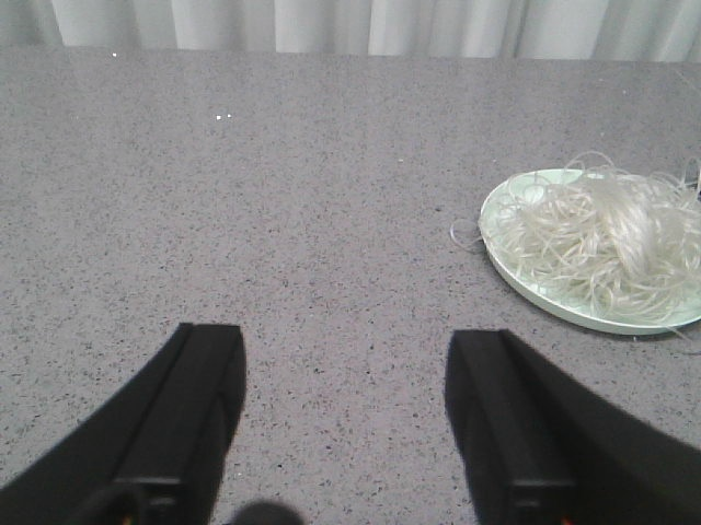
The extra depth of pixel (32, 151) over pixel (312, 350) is 172 millimeters.
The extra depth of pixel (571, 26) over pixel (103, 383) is 378 millimeters.
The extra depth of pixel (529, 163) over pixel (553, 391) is 447 millimeters.
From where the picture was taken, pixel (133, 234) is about 440 millimeters away.
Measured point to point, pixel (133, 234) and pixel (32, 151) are 181 millimeters apart.
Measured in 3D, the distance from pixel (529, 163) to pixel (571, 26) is 295 millimeters.
